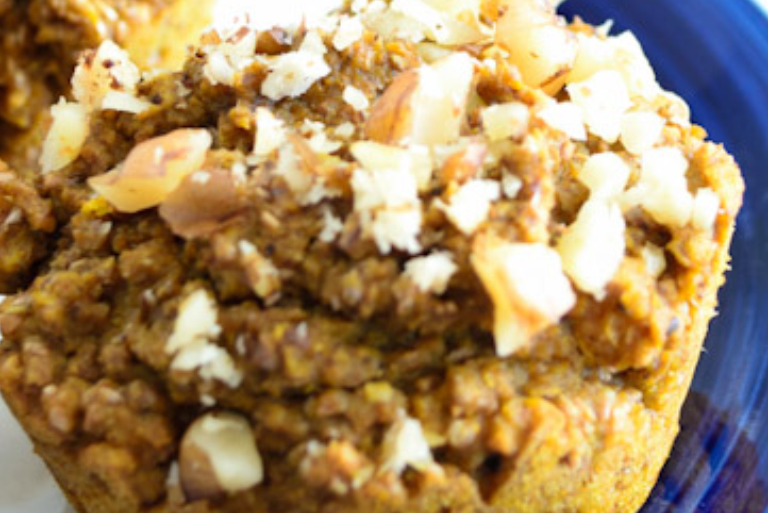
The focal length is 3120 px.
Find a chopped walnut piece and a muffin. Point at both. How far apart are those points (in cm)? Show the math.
Chopped walnut piece: pixel (522, 290), depth ≈ 29.4 cm
Muffin: pixel (362, 303), depth ≈ 29.7 cm
Offset in the image plane ≈ 1.5 cm
Depth offset = 29.7 − 29.4 = 0.3 cm
Straight-line distance = √(offset in the image plane² + depth offset²) = √(1.5² + 0.3²) = 1.5 cm
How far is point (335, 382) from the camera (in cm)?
29.6
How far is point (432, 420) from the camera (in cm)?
29.6
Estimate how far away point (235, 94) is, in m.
0.32
